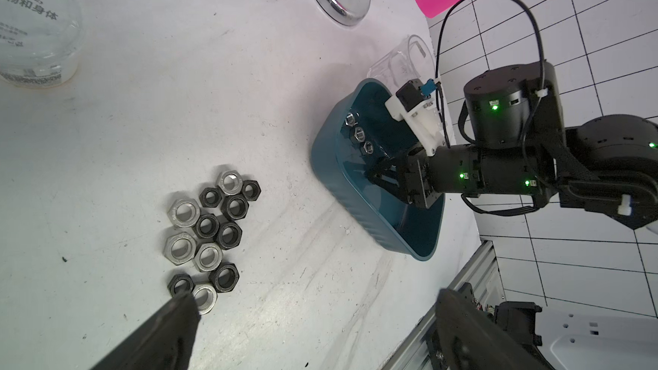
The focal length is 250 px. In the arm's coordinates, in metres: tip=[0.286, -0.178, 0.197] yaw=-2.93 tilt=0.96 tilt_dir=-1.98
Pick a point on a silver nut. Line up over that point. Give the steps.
Silver nut: pixel (179, 251)
Going straight down, the gripper lands at: (184, 261)
Gap right in the picture ≈ -0.003 m
Gap up in the picture ≈ 0.007 m
Picture right, in the arm's axes = (cos(yaw), sin(yaw)) = (cos(-2.93), sin(-2.93)) = (-0.978, -0.210)
Picture up, in the arm's axes = (-sin(yaw), cos(yaw)) = (0.210, -0.978)
Move = gap right · picture right + gap up · picture up = -0.003 · (-0.978, -0.210) + 0.007 · (0.210, -0.978) = (0.004, -0.006) m
New position = tip + move = (0.286, -0.178) + (0.004, -0.006) = (0.290, -0.184) m
Distance to move = √(0.004² + (-0.006)²) = 0.007 m
Lined up before the move (within 0.02 m)? 0.007 < 0.02, so yes
